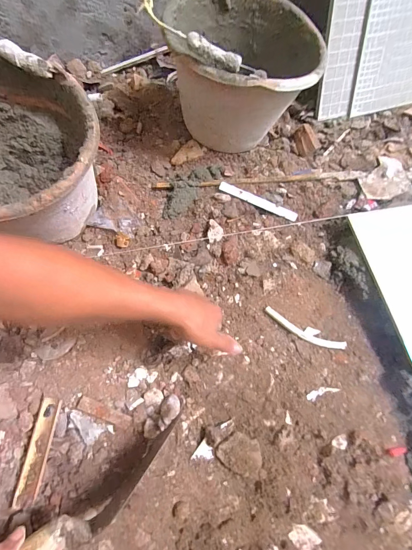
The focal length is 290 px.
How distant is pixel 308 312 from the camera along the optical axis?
1.726 ft

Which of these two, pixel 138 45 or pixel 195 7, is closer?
pixel 195 7

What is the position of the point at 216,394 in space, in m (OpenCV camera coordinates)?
(0.016, 0.189, 0.459)

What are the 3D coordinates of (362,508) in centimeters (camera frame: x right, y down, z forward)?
(22.1, 32.9, 40.8)

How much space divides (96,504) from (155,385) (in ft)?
0.550

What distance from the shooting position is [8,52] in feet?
1.349

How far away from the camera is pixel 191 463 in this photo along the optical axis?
16.58 inches

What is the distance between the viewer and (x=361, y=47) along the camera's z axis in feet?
1.976

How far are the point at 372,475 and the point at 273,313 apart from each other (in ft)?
0.881

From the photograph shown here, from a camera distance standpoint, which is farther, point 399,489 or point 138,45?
point 138,45

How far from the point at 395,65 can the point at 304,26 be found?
0.251 metres

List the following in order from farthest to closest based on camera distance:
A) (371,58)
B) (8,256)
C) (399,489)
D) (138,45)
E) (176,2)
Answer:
1. (138,45)
2. (371,58)
3. (176,2)
4. (399,489)
5. (8,256)

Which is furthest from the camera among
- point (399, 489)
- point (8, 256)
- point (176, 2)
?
point (176, 2)

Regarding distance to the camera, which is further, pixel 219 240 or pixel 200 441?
pixel 219 240

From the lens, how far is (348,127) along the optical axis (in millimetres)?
686

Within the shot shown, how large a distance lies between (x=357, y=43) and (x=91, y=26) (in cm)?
60.4

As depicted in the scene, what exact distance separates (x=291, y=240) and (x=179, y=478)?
0.442m

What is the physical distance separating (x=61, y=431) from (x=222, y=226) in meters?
0.434

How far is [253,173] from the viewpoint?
0.631 m

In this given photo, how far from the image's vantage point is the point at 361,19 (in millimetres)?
572

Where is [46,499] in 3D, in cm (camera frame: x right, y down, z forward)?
(-22.3, 31.3, 40.4)

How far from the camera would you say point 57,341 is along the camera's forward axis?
482 millimetres

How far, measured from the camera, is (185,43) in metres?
0.429
